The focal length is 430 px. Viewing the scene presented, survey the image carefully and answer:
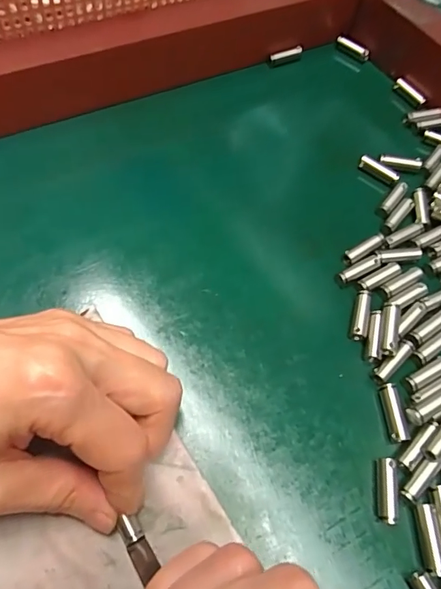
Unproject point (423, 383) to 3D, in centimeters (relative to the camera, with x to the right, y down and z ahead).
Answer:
(9.3, 4.1, 19.9)

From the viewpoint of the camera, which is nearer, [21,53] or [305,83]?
[21,53]

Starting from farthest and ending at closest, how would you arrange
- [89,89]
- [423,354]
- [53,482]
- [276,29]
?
[276,29], [89,89], [423,354], [53,482]

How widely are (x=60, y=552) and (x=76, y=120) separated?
0.23 m

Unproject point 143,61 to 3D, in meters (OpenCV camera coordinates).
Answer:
(-0.045, -0.137, 0.257)

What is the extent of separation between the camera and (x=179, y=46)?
0.26 meters

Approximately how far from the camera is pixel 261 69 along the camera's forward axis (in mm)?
301

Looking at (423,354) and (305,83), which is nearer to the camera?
(423,354)

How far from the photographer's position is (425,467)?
0.18 meters

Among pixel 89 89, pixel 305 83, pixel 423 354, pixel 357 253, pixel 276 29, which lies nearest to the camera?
pixel 423 354

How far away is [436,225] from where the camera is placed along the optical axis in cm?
24.1

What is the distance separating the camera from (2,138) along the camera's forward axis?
0.26m

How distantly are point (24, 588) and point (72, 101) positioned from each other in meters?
0.24

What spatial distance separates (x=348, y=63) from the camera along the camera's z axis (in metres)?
0.31

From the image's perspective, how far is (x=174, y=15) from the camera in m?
0.26

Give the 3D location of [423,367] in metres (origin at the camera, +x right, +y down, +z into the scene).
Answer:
(0.095, 0.034, 0.203)

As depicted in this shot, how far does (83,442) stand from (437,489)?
0.468 ft

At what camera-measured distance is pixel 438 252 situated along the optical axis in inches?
9.16

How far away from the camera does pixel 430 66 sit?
0.929ft

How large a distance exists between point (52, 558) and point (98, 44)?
246 millimetres

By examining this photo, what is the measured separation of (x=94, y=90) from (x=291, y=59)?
0.14m

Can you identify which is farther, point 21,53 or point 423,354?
point 21,53
